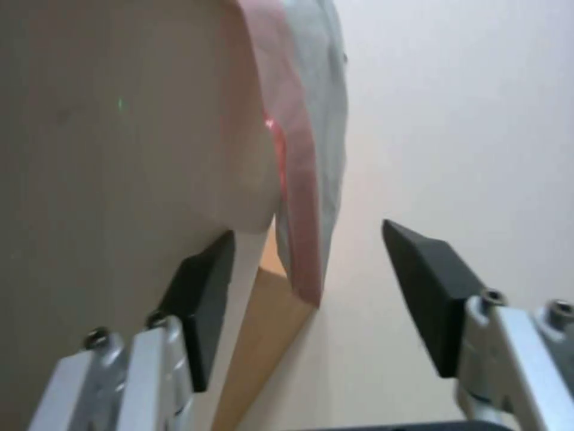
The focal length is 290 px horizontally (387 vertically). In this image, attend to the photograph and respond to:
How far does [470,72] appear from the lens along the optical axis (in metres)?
0.575

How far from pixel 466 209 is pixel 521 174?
10.1cm

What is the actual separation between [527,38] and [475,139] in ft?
0.575

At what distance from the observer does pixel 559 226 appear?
19.01 inches

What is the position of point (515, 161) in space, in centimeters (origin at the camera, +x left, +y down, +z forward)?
(-41.1, -7.2, 52.1)

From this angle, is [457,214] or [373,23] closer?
[457,214]

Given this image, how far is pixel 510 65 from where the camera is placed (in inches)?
21.74

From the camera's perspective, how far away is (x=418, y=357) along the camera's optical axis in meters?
0.515

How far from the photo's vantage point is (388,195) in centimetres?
58.7

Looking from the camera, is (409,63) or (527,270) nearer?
(527,270)

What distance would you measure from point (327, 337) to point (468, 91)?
1.501 feet

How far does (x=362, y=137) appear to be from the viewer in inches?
24.70

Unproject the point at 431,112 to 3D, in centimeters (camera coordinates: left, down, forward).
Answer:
(-29.1, -15.7, 58.6)

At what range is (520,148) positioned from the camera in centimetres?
52.2

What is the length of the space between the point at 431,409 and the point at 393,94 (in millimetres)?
461

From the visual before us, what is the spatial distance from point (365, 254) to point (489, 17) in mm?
437

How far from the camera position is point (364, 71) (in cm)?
65.1

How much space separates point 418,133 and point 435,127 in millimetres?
32

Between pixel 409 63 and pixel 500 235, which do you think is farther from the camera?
pixel 409 63

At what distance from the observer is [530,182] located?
50.8 cm

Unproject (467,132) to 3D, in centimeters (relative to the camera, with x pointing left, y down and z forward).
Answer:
(-34.6, -12.0, 55.8)
